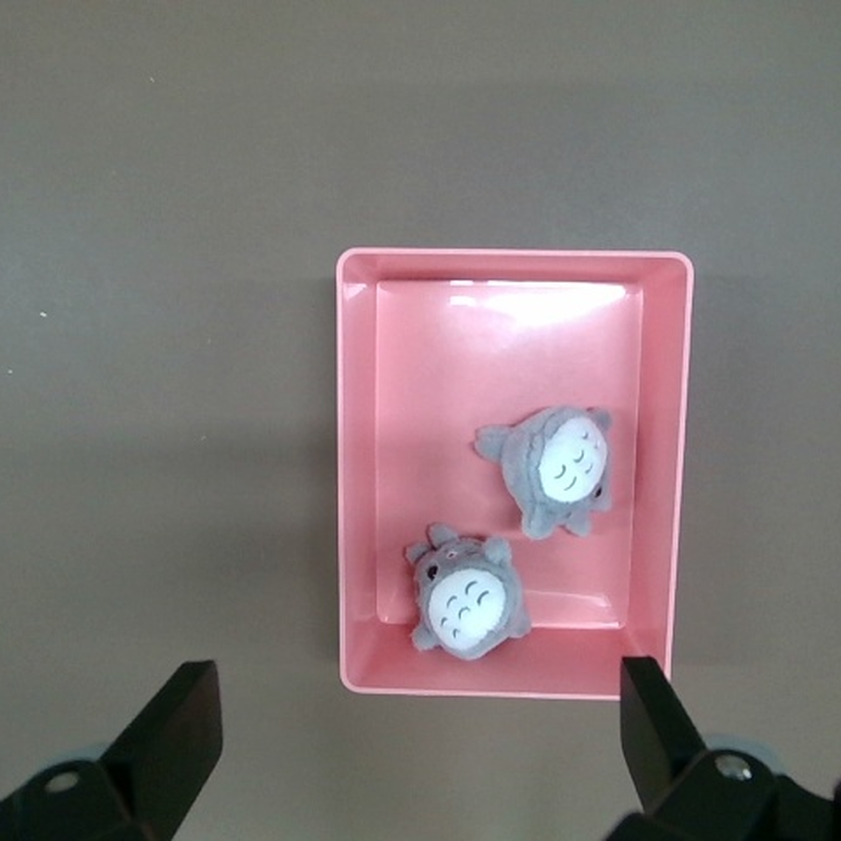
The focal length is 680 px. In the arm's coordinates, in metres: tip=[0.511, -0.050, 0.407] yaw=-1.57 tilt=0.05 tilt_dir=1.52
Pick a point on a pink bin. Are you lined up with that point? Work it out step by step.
Pink bin: at (496, 351)
Going straight down, the gripper lands at: (473, 440)
Offset right in the picture: about 0.020 m
Offset up in the picture: about 0.073 m
Picture right, in the arm's axes = (cos(yaw), sin(yaw)) = (cos(-1.57), sin(-1.57)) = (0.001, -1.000)
Picture up, in the arm's axes = (-sin(yaw), cos(yaw)) = (1.000, 0.001)
Move = offset right * picture right + offset up * picture up = 0.020 * (0.001, -1.000) + 0.073 * (1.000, 0.001) = (0.073, -0.020) m
Target = tip + move = (0.511, -0.050) + (0.073, -0.020) = (0.584, -0.070) m
Distance to move = sqrt(0.073^2 + (-0.020)^2) = 0.076 m
Lined up (within 0.02 m)? 0.076 >= 0.02, so no
